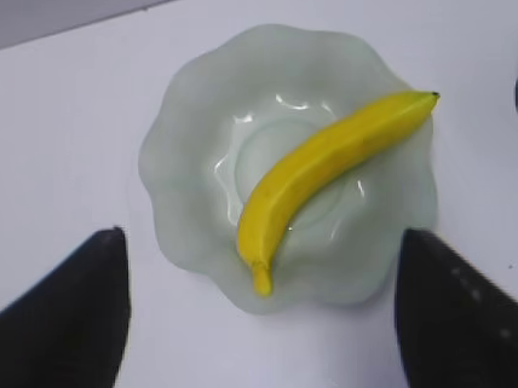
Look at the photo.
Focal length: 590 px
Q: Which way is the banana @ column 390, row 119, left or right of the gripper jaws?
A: right
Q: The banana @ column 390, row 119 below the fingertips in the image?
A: No.
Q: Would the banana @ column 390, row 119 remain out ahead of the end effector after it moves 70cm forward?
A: No.
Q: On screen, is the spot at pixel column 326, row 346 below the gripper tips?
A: Yes.
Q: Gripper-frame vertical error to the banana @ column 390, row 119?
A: 8.5cm down.
